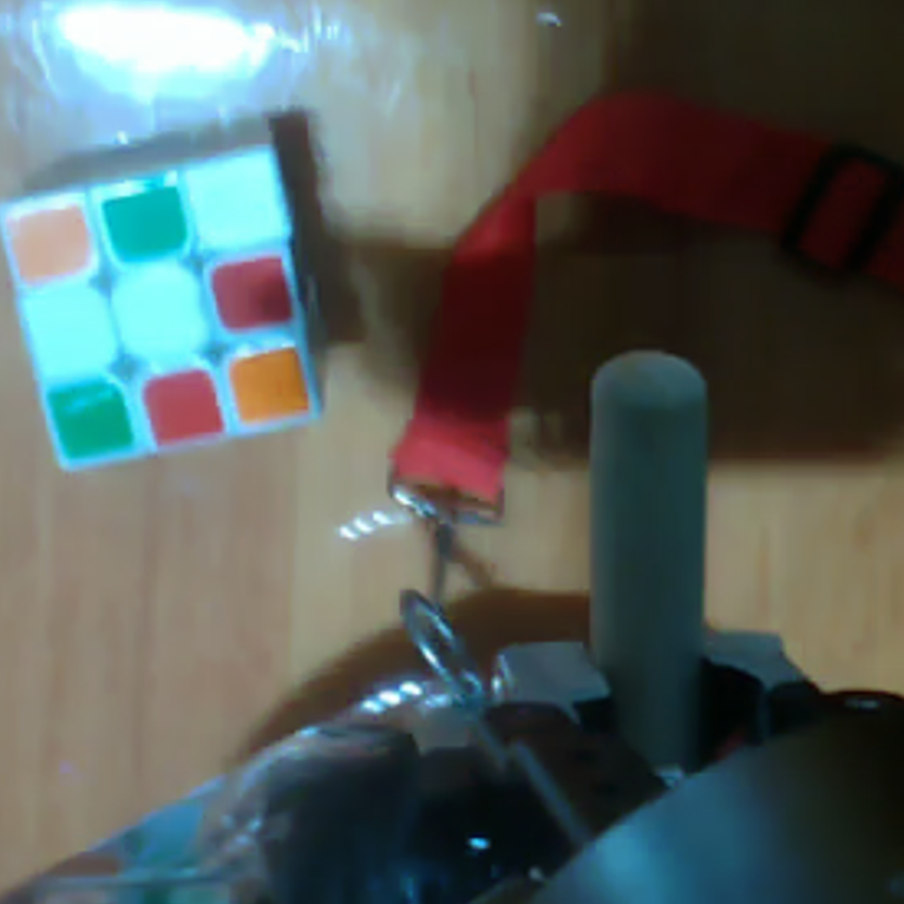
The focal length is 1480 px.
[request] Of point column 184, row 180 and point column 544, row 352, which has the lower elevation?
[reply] point column 544, row 352
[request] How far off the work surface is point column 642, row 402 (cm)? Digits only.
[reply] 18.7
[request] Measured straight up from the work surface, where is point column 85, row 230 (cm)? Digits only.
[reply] 5.8
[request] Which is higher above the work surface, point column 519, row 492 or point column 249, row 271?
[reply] point column 249, row 271
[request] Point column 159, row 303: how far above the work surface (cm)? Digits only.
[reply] 5.7
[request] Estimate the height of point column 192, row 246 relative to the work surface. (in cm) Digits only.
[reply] 5.7
